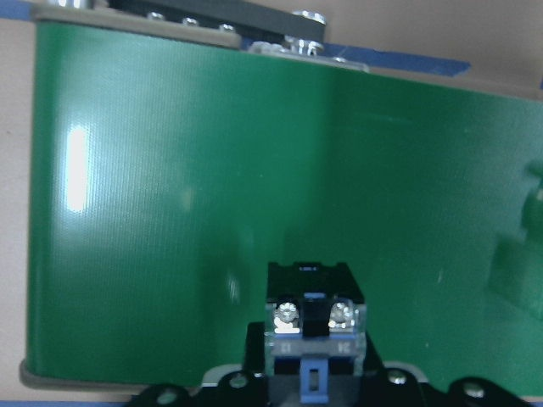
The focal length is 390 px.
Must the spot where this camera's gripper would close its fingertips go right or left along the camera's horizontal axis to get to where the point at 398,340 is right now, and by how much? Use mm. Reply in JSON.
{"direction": "right", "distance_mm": 47}

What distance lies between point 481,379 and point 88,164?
0.154 metres

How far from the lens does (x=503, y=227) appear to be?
0.609ft

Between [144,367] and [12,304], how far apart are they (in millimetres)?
122

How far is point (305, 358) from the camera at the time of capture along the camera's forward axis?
0.369ft

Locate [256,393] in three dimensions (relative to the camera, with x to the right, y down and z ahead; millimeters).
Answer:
(-5, 51, 106)

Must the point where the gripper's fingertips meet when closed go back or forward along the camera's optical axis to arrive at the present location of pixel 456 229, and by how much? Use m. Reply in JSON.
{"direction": "forward", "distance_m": 0.022}

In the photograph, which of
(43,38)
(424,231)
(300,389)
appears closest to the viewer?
(300,389)

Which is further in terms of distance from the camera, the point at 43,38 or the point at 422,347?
the point at 422,347

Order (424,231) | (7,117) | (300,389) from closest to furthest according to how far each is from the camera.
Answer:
1. (300,389)
2. (424,231)
3. (7,117)

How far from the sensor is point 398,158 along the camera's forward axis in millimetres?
172

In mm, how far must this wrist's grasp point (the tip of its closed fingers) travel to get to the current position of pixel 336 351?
52

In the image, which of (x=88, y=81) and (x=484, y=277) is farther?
(x=484, y=277)

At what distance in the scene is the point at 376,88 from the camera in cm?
16.5

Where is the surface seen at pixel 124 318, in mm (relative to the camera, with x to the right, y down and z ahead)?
(-64, 49, 169)

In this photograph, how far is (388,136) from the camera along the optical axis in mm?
170

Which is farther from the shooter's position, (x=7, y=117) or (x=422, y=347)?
(x=7, y=117)

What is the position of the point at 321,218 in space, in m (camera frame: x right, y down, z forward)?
(0.021, 0.006, 0.173)

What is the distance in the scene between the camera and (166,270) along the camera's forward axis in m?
0.168

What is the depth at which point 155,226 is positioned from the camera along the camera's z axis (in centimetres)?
16.5

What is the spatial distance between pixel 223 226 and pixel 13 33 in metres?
0.162

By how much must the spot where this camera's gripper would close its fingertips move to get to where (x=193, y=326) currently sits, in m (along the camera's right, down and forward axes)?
(-0.048, -0.004, 0.014)

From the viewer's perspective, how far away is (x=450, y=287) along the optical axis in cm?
18.8

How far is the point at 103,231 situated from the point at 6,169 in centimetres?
10.7

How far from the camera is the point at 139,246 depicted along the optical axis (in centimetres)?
16.5
